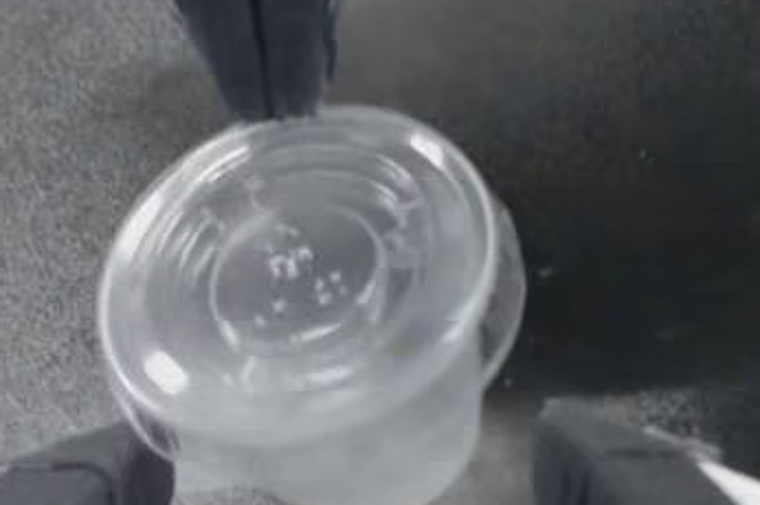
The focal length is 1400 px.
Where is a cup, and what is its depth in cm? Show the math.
Position in the image: (306, 304)
Edge pixels: (257, 488), (365, 106)
Apparent size = √((365 - 257)² + (488 - 106)²) = 397 px
True size ≈ 4.1 cm
Depth = focal length · true size / apparent size = 1400 · 4.1 / 397 = 14.5 cm
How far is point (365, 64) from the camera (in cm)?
19.7
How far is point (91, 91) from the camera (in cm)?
21.0
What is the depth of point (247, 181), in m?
0.142
